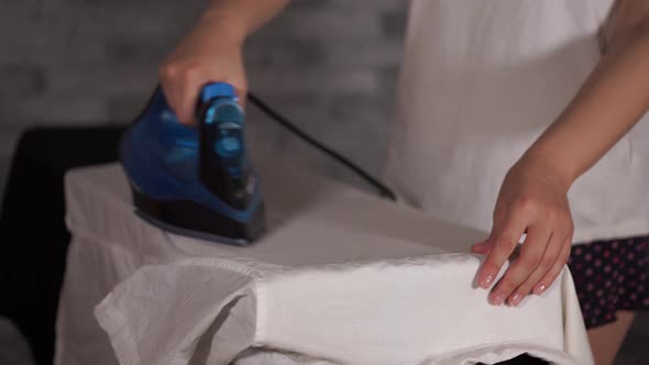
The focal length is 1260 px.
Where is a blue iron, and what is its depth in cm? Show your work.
Pixel: (195, 169)
Edge pixels: (153, 95), (239, 244)
Span in pixels = √((239 − 153)² + (244 − 95)²) = 172 px
Real span ≈ 22.0 cm
Depth = focal length × real span ÷ span in pixels = 1260 × 22.0 ÷ 172 = 161.2 cm
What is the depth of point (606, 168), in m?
1.693
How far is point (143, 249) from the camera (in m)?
1.645
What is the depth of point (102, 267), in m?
1.741
